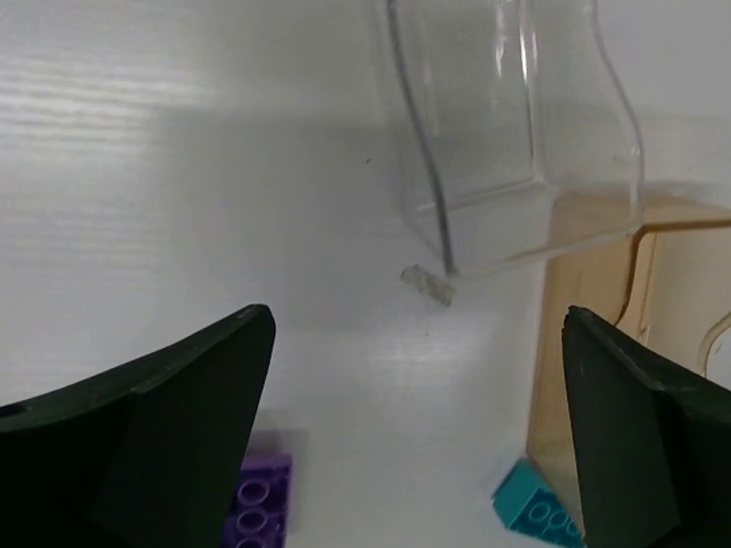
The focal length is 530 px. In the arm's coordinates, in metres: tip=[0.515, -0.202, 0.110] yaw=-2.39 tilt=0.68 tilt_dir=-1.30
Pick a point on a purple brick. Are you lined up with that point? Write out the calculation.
Purple brick: pixel (254, 529)
Where the gripper would land if it went straight down: (342, 242)
Error right in the image ~ -0.049 m
Error up in the image ~ -0.125 m
Image right, in the arm's axes = (cos(yaw), sin(yaw)) = (cos(-2.39), sin(-2.39)) = (-0.731, -0.683)
Image up, in the arm's axes = (-sin(yaw), cos(yaw)) = (0.683, -0.731)
Move = error right * image right + error up * image up = -0.049 * (-0.731, -0.683) + (-0.125) * (0.683, -0.731) = (-0.050, 0.125) m
New position = tip + move = (0.515, -0.202) + (-0.050, 0.125) = (0.465, -0.077) m
Length of the move = sqrt((-0.050)**2 + 0.125**2) = 0.135 m
Lined up (within 0.02 m)? 0.135 >= 0.02, so no
